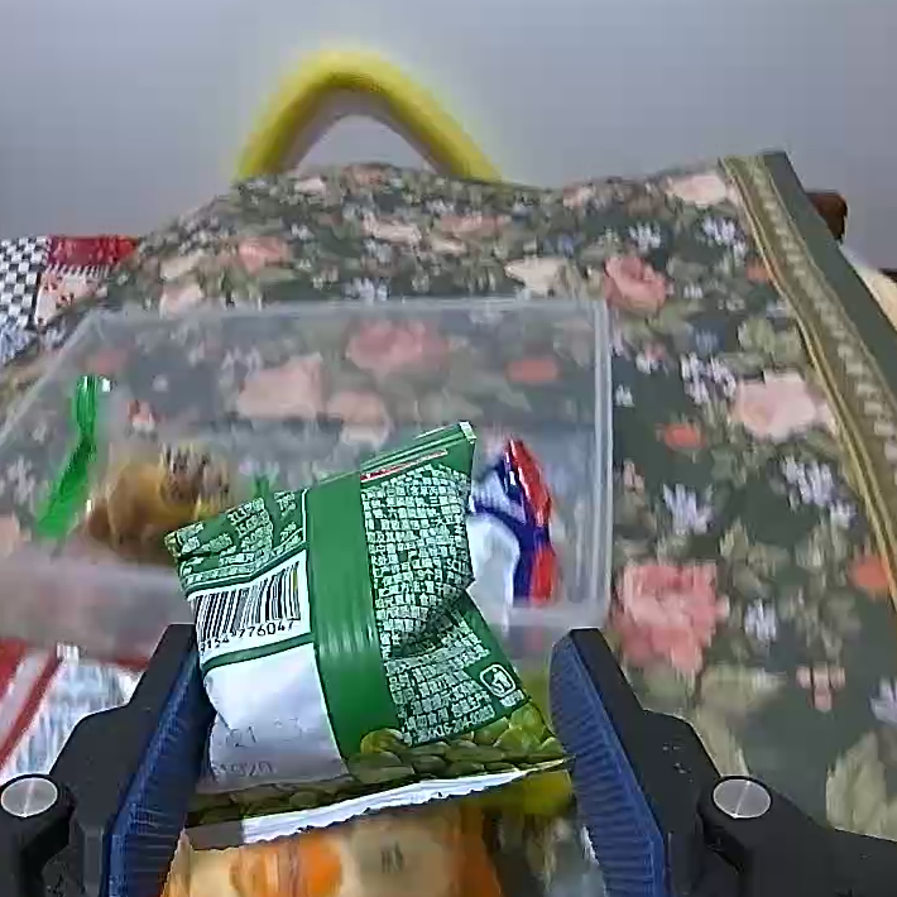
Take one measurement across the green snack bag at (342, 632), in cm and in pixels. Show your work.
Physical size ≈ 4.5 cm
Edges: (304, 490), (383, 782)
Size in pixels = √((383 − 304)² + (782 − 490)²) = 302 px
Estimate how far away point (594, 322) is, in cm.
31.2
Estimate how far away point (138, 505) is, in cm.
28.7
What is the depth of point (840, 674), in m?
0.237
